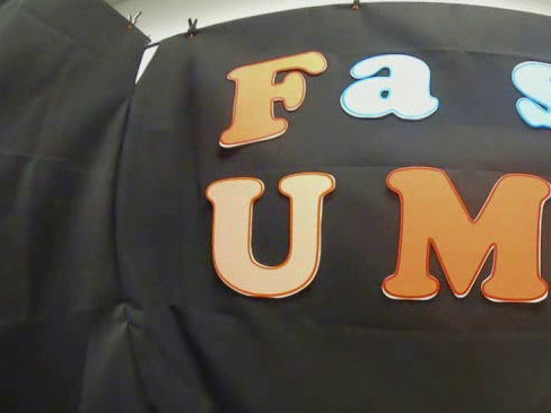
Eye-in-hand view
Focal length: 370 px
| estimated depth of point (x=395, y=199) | 27.0 in |
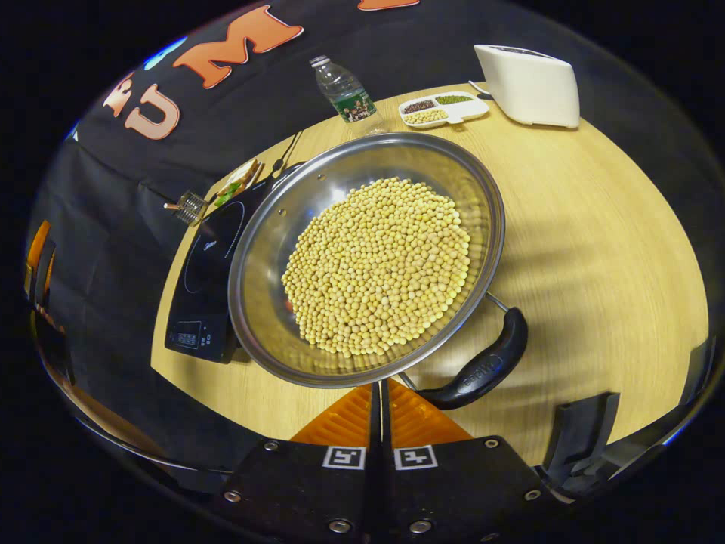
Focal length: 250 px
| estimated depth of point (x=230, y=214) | 14.1 in |
